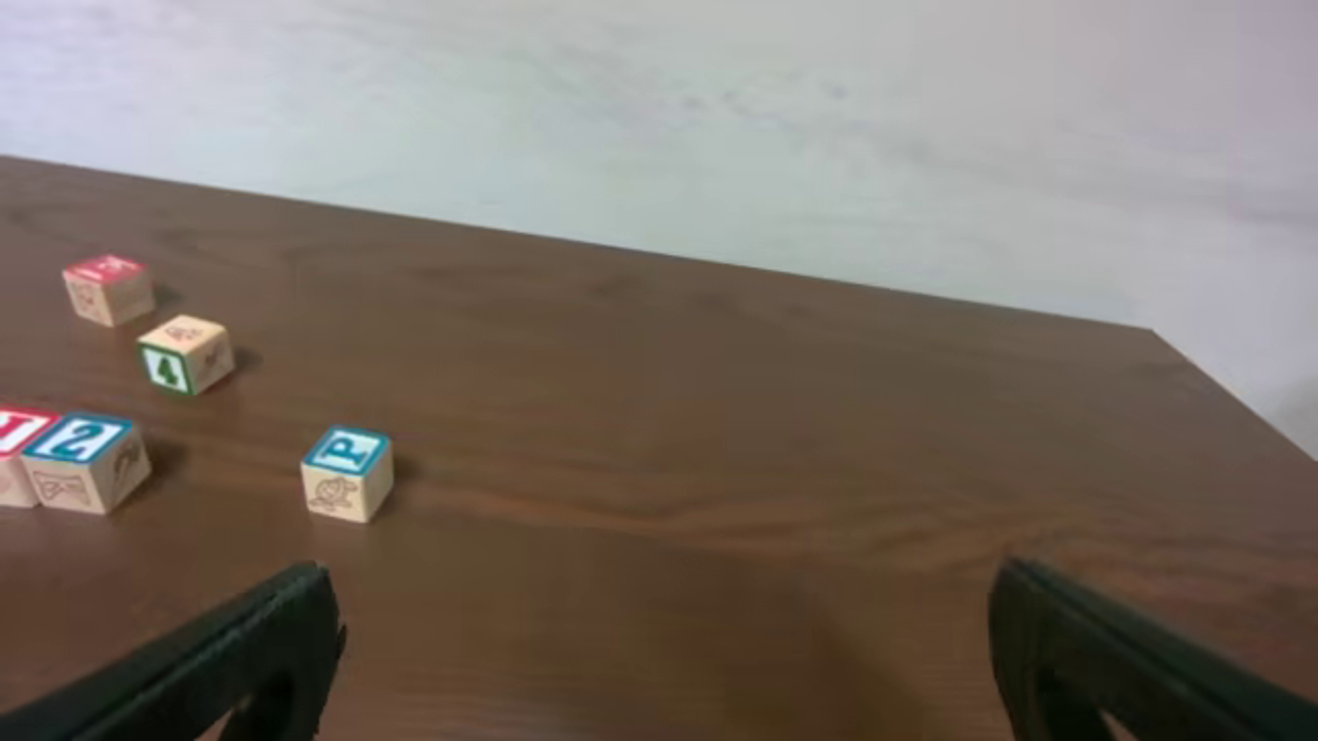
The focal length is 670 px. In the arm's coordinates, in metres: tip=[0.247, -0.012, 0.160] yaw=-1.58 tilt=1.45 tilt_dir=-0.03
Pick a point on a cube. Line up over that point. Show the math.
Cube: at (186, 348)
Where the gripper would land: below the image
Gap right in the image ≈ -0.233 m
Gap up in the image ≈ 0.240 m
Image right, in the arm's axes = (cos(yaw), sin(yaw)) = (cos(-1.58), sin(-1.58)) = (-0.009, -1.000)
Image up, in the arm's axes = (-sin(yaw), cos(yaw)) = (1.000, -0.009)
Move = gap right × image right + gap up × image up = -0.233 × (-0.009, -1.000) + 0.240 × (1.000, -0.009) = (0.242, 0.231) m
Target = tip + move = (0.247, -0.012) + (0.242, 0.231) = (0.489, 0.219) m
Length of the move = √(0.242² + 0.231²) = 0.335 m
Lined up before moving (within 0.02 m)? 0.335 ≥ 0.02, so no
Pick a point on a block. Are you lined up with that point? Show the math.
Block: at (85, 462)
Where the gripper would land: below the image
Gap right in the image ≈ -0.224 m
Gap up in the image ≈ 0.152 m
Image right, in the arm's axes = (cos(yaw), sin(yaw)) = (cos(-1.58), sin(-1.58)) = (-0.009, -1.000)
Image up, in the arm's axes = (-sin(yaw), cos(yaw)) = (1.000, -0.009)
Move = gap right × image right + gap up × image up = -0.224 × (-0.009, -1.000) + 0.152 × (1.000, -0.009) = (0.154, 0.223) m
Target = tip + move = (0.247, -0.012) + (0.154, 0.223) = (0.401, 0.211) m
Length of the move = √(0.154² + 0.223²) = 0.271 m
Lined up (within 0.02 m)? 0.271 ≥ 0.02, so no
